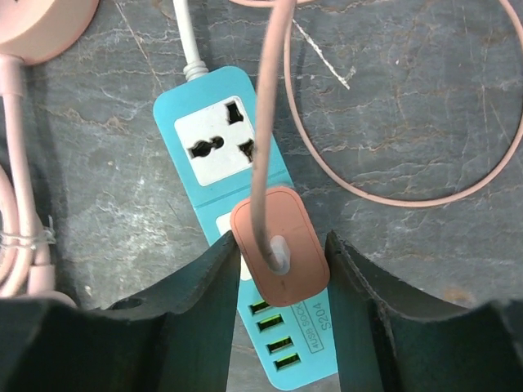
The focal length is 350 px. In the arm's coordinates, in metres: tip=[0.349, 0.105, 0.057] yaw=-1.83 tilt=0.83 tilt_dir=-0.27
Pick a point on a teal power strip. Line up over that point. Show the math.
Teal power strip: at (291, 332)
Where the gripper would land: (282, 236)
Gap right in the image ≈ 0.005 m
Gap up in the image ≈ -0.049 m
Image right, in the arm's axes = (cos(yaw), sin(yaw)) = (cos(-1.83), sin(-1.83)) = (-0.256, -0.967)
Image up, in the arm's axes = (-sin(yaw), cos(yaw)) = (0.967, -0.256)
Move = gap right × image right + gap up × image up = 0.005 × (-0.256, -0.967) + (-0.049) × (0.967, -0.256) = (-0.049, 0.008) m
Target = tip + move = (0.349, 0.105) + (-0.049, 0.008) = (0.300, 0.113) m
Length of the move = √((-0.049)² + 0.008²) = 0.050 m
Lined up before the move (within 0.02 m)? 0.050 ≥ 0.02, so no
